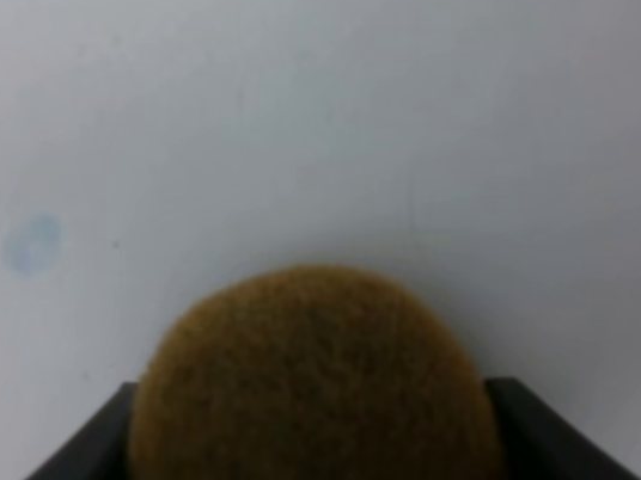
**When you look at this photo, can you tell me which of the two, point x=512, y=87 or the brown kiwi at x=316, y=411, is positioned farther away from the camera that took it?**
point x=512, y=87

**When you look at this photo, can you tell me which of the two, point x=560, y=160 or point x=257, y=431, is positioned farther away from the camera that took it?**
point x=560, y=160

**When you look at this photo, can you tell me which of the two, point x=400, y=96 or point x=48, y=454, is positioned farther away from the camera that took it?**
point x=48, y=454

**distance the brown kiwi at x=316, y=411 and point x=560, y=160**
~0.058 m

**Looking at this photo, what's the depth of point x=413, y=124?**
~0.115 m

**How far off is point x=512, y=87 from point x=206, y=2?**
~0.048 m

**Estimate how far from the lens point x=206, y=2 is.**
~0.107 m

